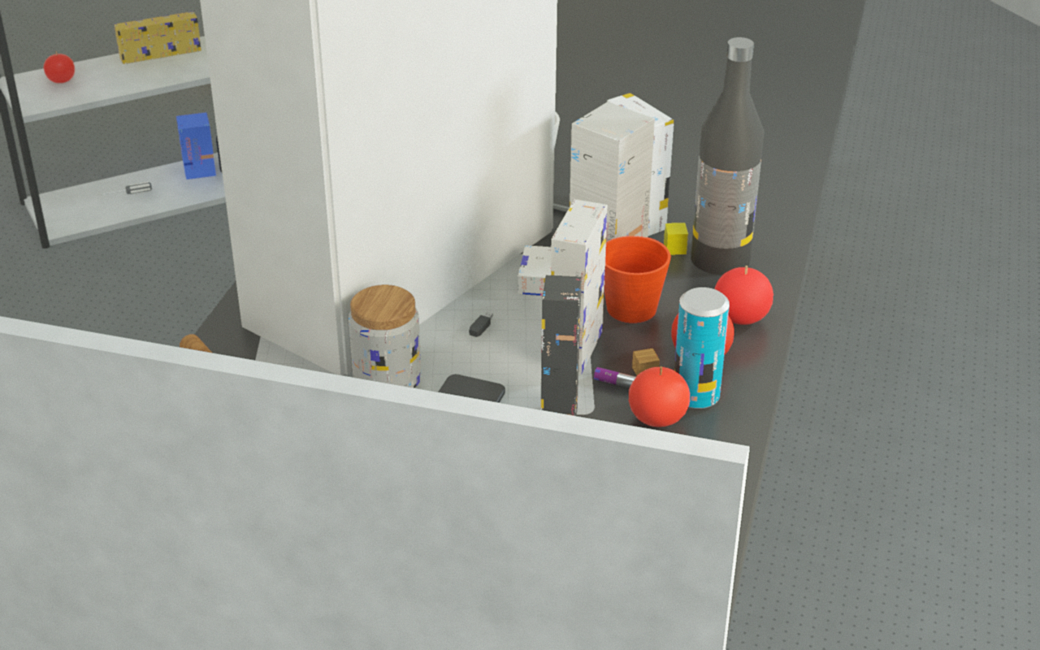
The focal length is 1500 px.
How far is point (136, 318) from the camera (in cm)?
309.9
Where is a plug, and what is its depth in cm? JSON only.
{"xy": [480, 324], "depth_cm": 179.5}
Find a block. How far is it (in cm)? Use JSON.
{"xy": [676, 238], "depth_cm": 193.0}
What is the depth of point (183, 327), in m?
3.074
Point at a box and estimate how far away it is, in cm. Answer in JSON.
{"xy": [614, 166], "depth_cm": 181.4}
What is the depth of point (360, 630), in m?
1.302
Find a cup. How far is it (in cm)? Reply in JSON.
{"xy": [634, 277], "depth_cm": 176.6}
